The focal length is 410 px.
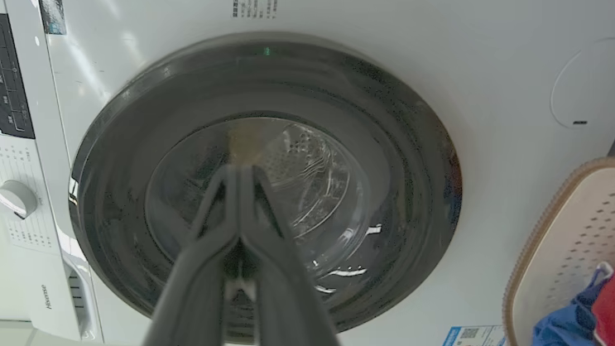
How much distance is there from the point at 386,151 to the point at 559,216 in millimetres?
216

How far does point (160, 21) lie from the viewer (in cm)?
40.1

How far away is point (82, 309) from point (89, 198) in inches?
10.44

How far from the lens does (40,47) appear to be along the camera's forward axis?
397 millimetres

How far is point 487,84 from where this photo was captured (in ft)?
1.658

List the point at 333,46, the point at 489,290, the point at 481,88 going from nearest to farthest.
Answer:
the point at 333,46 < the point at 481,88 < the point at 489,290

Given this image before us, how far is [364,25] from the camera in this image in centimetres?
44.2

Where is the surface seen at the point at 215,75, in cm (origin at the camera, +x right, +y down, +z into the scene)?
(-9.2, -9.8, 39.7)

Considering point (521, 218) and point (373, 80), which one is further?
point (521, 218)

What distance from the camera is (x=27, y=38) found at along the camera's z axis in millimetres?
390

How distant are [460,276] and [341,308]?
192mm

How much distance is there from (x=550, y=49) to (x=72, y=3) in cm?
52.1

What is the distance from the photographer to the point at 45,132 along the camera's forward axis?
1.489 feet

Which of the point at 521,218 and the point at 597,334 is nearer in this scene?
the point at 597,334

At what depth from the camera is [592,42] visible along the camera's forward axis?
501 mm

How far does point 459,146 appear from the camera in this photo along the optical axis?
54.4 centimetres

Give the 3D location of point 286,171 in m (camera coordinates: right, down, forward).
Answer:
(-0.031, -0.002, 0.583)

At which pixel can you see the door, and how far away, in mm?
(410, 134), 472 mm
